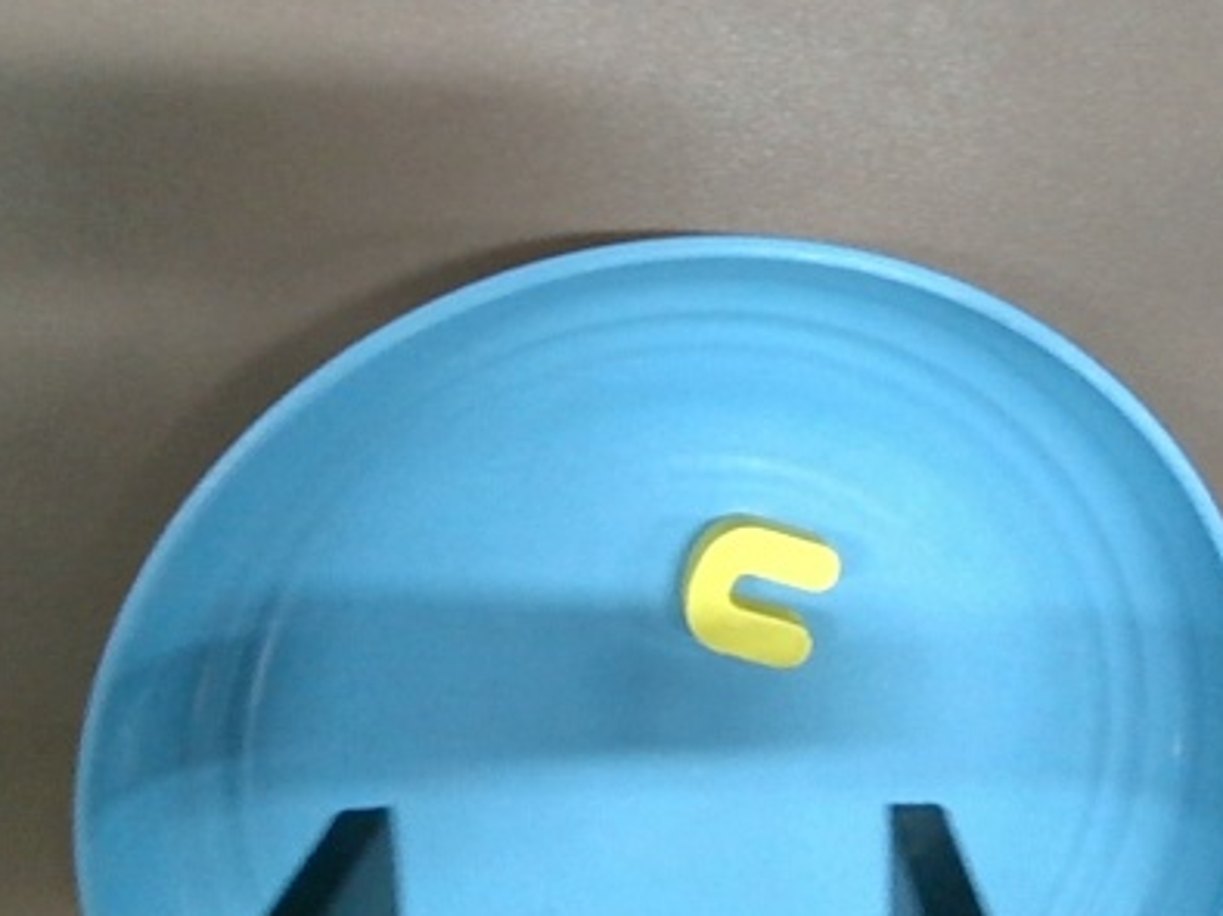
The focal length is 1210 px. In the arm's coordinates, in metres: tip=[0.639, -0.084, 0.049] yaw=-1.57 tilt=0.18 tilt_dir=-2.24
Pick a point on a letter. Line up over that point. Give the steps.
Letter: pixel (712, 588)
Going straight down, the gripper lands at: (618, 694)
Offset right in the image ≈ 0.016 m
Offset up in the image ≈ 0.021 m
Image right, in the arm's axes = (cos(yaw), sin(yaw)) = (cos(-1.57), sin(-1.57)) = (0.001, -1.000)
Image up, in the arm's axes = (-sin(yaw), cos(yaw)) = (1.000, 0.001)
Move = offset right × image right + offset up × image up = 0.016 × (0.001, -1.000) + 0.021 × (1.000, 0.001) = (0.021, -0.016) m
Target = tip + move = (0.639, -0.084) + (0.021, -0.016) = (0.660, -0.100) m
Length of the move = √(0.021² + (-0.016)²) = 0.026 m
Lined up before moving (within 0.02 m)? 0.026 ≥ 0.02, so no
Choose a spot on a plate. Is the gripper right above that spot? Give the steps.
Plate: pixel (342, 594)
Going straight down, the gripper lands at: (618, 694)
Offset right in the image ≈ -0.045 m
Offset up in the image ≈ 0.022 m
Image right, in the arm's axes = (cos(yaw), sin(yaw)) = (cos(-1.57), sin(-1.57)) = (0.001, -1.000)
Image up, in the arm's axes = (-sin(yaw), cos(yaw)) = (1.000, 0.001)
Move = offset right × image right + offset up × image up = -0.045 × (0.001, -1.000) + 0.022 × (1.000, 0.001) = (0.022, 0.045) m
Target = tip + move = (0.639, -0.084) + (0.022, 0.045) = (0.661, -0.039) m
Length of the move = √(0.022² + 0.045²) = 0.050 m
Lined up (within 0.02 m)? 0.050 ≥ 0.02, so no
